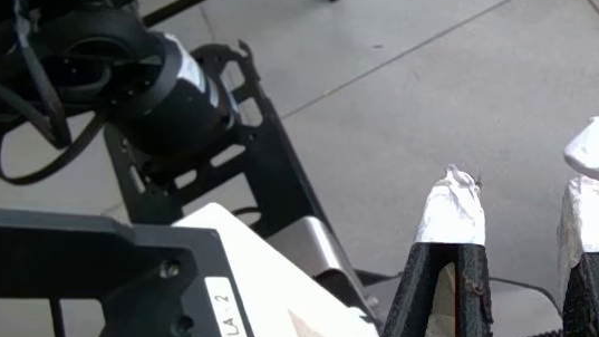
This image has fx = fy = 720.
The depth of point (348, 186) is 118.0 centimeters.
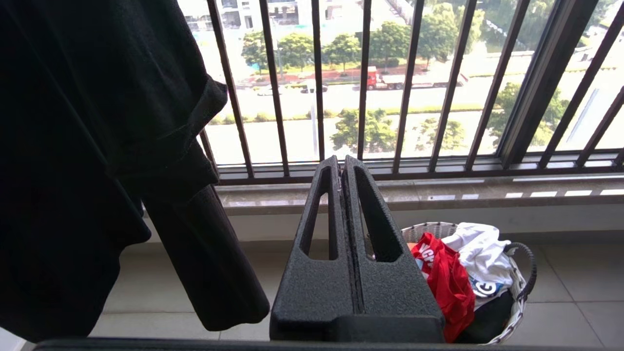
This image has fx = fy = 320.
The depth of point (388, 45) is 84.4 centimeters.
